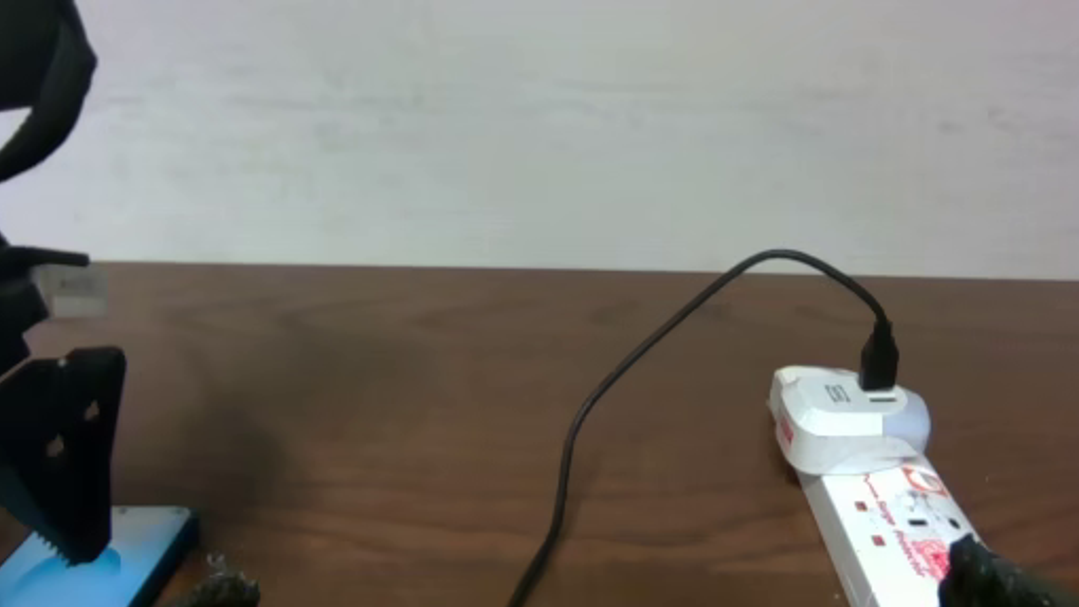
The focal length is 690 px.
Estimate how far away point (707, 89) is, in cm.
53.2
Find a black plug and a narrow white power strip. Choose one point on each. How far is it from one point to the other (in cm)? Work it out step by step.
Black plug: pixel (881, 356), depth ≈ 33.3 cm
Narrow white power strip: pixel (889, 517), depth ≈ 31.2 cm
Gap across the image ≈ 7.4 cm
Depth gap = 33.3 - 31.2 = 2.1 cm
Distance = √(gap across the image² + depth gap²) = √(7.4² + 2.1²) = 7.7 cm
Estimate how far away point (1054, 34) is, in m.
0.503
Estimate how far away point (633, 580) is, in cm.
31.5
